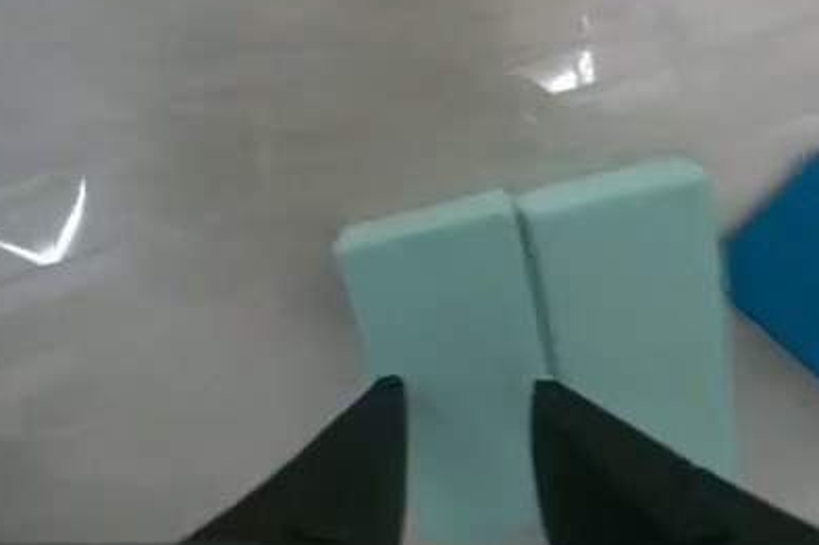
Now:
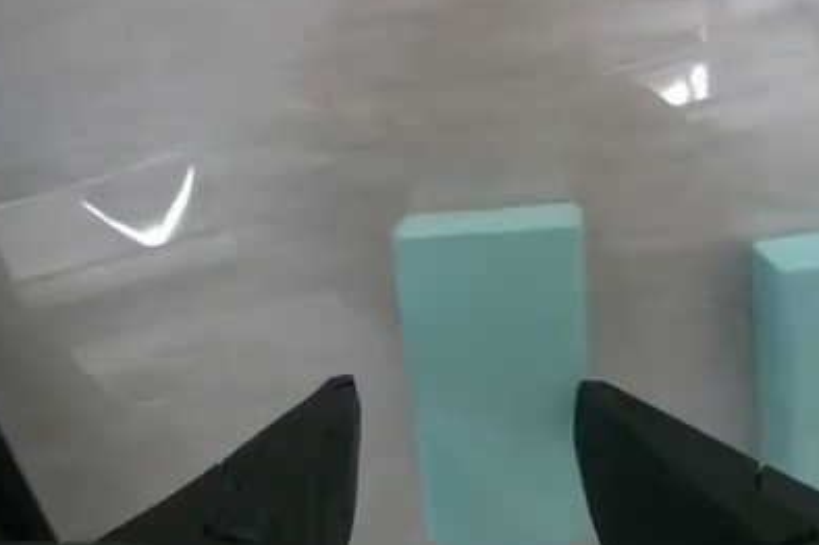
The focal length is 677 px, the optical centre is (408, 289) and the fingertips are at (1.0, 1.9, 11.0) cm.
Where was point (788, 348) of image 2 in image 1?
[551, 287]
